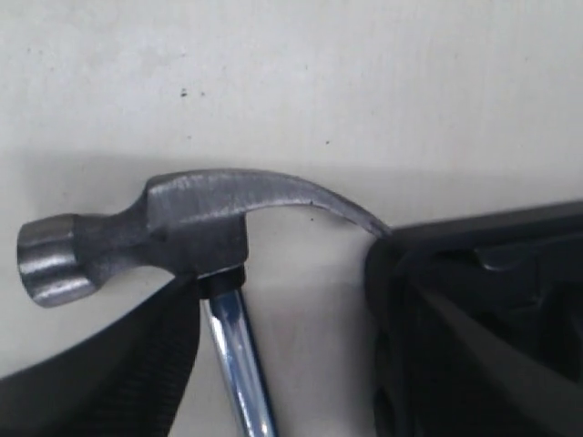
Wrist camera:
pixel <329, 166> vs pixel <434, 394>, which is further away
pixel <329, 166>
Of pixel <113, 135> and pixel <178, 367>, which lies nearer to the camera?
pixel <178, 367>
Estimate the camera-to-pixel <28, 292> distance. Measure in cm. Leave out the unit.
11.4
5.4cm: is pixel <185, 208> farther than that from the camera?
yes
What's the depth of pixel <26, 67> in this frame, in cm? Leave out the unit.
12.3
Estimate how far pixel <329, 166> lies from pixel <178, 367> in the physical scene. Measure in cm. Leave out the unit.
7.8
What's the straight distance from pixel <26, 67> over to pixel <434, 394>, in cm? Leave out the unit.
13.1
